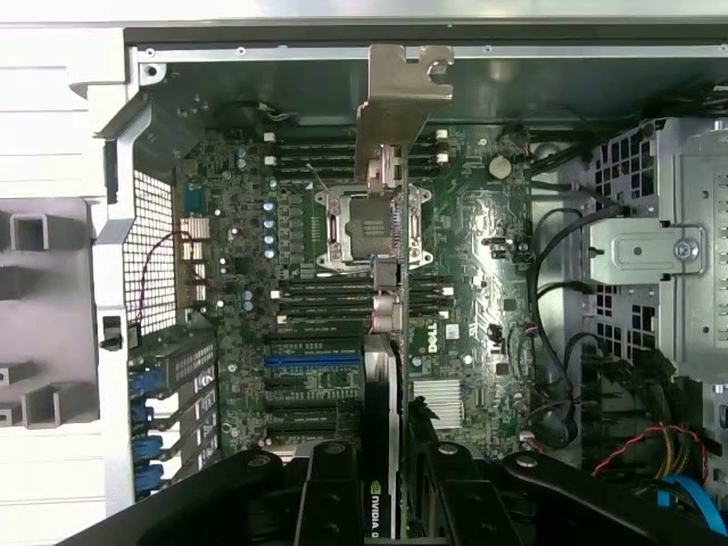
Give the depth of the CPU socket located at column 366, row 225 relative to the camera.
By my estimate, the CPU socket located at column 366, row 225 is 39.5cm from the camera.
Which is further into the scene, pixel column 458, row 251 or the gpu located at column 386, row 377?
Comparing pixel column 458, row 251 with the gpu located at column 386, row 377, the object at greater depth is pixel column 458, row 251.
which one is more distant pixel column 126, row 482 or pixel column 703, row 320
As for pixel column 126, row 482 and pixel column 703, row 320, the farther away is pixel column 703, row 320.
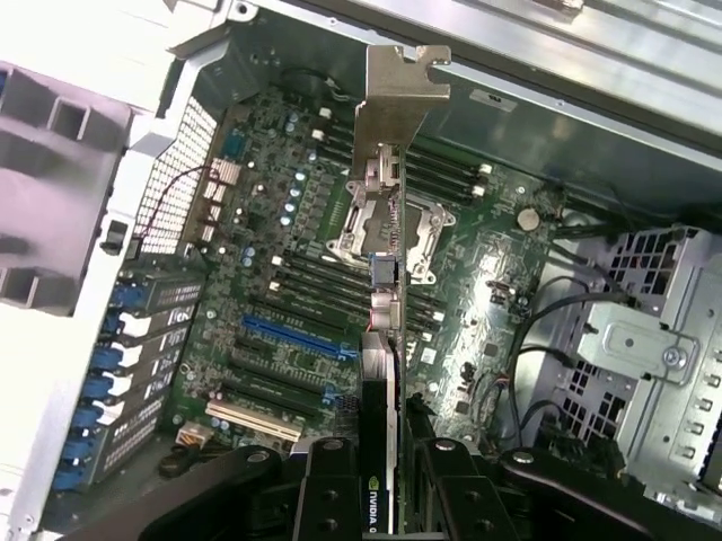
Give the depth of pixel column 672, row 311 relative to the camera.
By my estimate, pixel column 672, row 311 is 32.6cm from the camera.
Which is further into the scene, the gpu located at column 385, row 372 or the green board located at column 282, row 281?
Comparing the gpu located at column 385, row 372 with the green board located at column 282, row 281, the object at greater depth is the green board.
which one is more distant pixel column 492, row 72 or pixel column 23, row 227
As for pixel column 492, row 72 and pixel column 23, row 227, the farther away is pixel column 23, row 227.
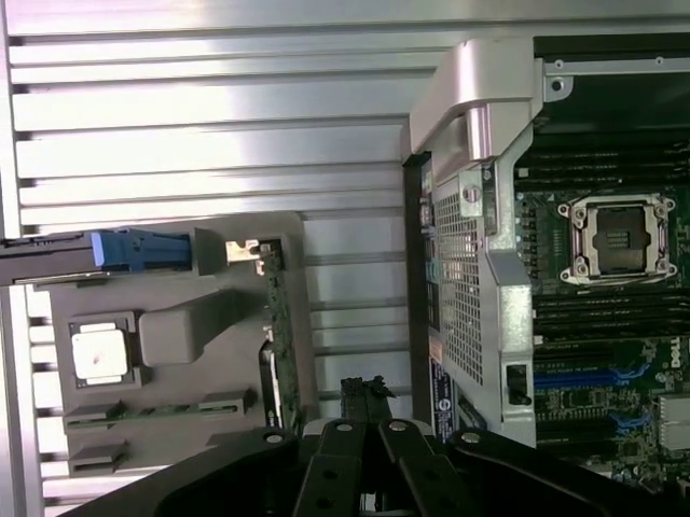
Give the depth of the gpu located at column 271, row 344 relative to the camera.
By my estimate, the gpu located at column 271, row 344 is 30.0cm from the camera.
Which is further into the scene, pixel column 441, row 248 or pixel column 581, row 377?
Comparing pixel column 441, row 248 with pixel column 581, row 377, the object at greater depth is pixel column 581, row 377.
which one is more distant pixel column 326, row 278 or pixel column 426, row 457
As for pixel column 326, row 278 and pixel column 426, row 457, the farther away is pixel column 326, row 278.
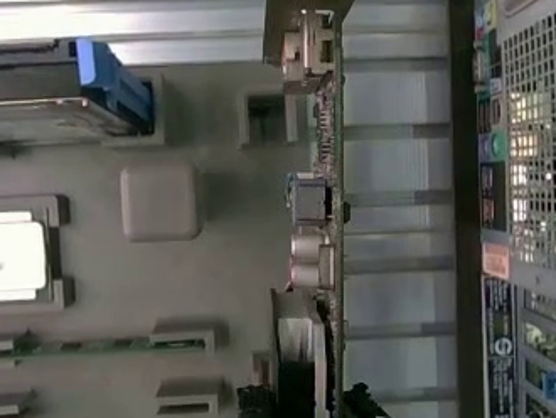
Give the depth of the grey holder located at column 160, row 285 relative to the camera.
By my estimate, the grey holder located at column 160, row 285 is 38.9cm from the camera.
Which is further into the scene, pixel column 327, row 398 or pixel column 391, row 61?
Comparing pixel column 327, row 398 with pixel column 391, row 61, the object at greater depth is pixel column 391, row 61.
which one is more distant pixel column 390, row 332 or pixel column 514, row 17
As for pixel column 390, row 332 and pixel column 514, row 17, the farther away is pixel column 390, row 332.
